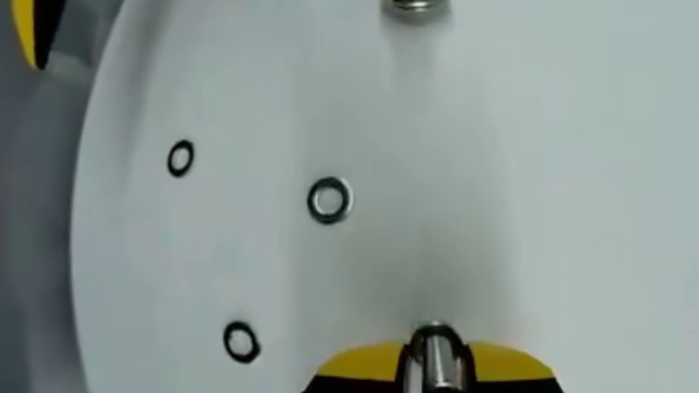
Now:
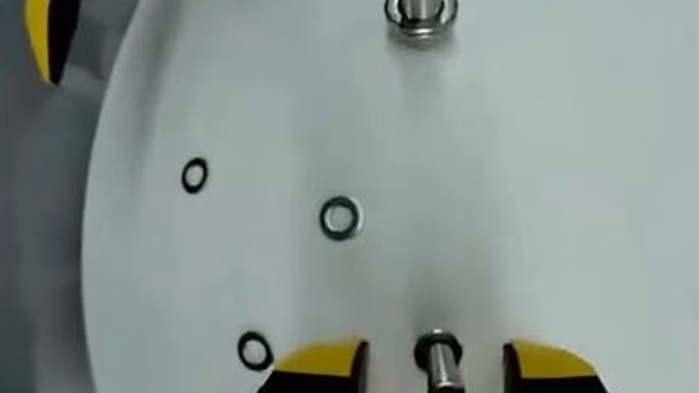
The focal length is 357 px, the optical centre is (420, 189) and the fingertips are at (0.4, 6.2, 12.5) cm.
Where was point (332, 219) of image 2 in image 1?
[321, 201]
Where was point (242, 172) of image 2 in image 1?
[231, 153]
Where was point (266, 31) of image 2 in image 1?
[256, 9]
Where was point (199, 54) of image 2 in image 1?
[189, 35]
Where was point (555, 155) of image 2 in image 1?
[555, 135]
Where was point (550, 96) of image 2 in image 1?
[550, 74]
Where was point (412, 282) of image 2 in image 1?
[405, 269]
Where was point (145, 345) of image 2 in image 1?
[135, 334]
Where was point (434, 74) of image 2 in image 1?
[428, 51]
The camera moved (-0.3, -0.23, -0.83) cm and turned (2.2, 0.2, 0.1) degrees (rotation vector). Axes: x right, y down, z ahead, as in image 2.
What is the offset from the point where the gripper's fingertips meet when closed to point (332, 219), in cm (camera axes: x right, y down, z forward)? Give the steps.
Same point in image 1: (321, 201)
Lens distortion: small
With the camera's turn undone = (321, 201) rotated by (-2.2, -0.2, -0.1) degrees = (319, 215)
Disparity in x = 319 − 332 = -13 px
Pixels from centre = 319 − 420 = -101 px
Depth = (focal length × move right − pixels from centre × move ahead) ÷ disparity = (357 × (-0.3) − (-101) × (-0.83)) ÷ (-13) = (-107.1 − 83.83) ÷ (-13) = -190.93 ÷ (-13) = 14.7 cm
Right of the camera = (x − centre x) × depth ÷ focal length = (332 − 420) × 14.7 ÷ 357 = -3.6 cm
Down from the camera = (y − centre y) × depth ÷ focal length = (219 − 189) × 14.7 ÷ 357 = 1.2 cm
Offset = (right, down, depth) − fingertips = (-3.6, 1.2, 14.7) − (0.4, 6.2, 12.5) = (-4.0, -5.0, 2.2) cm
Between the fingers? no
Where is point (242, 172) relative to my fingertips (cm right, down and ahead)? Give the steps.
Same point in image 1: (231, 153)
Lens distortion: too large to triangulate
Depth ≈ 15.9 cm
Right of the camera ≈ -8.7 cm
Down from the camera ≈ -0.8 cm
Offset = (right, down, depth) − fingertips = (-8.7, -0.8, 15.9) − (0.4, 6.2, 12.5) = (-9.1, -7.0, 3.4) cm
Between the fingers? no
